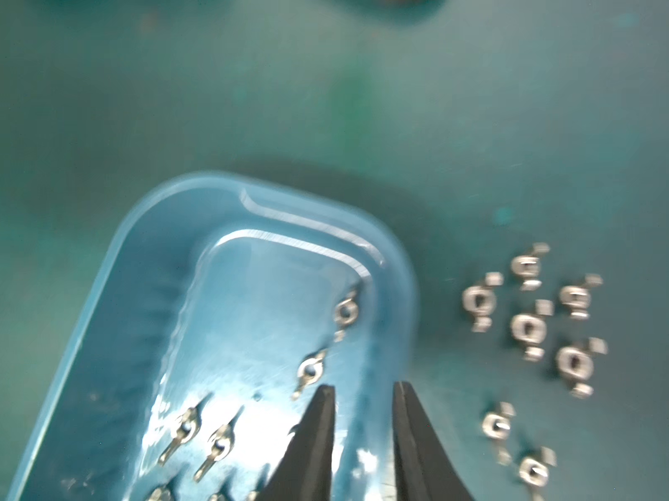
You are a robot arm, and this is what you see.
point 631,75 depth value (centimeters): 25.1
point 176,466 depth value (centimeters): 19.6
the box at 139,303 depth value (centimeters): 17.8
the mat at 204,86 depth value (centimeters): 25.4
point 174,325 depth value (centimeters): 20.9
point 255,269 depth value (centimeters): 22.0
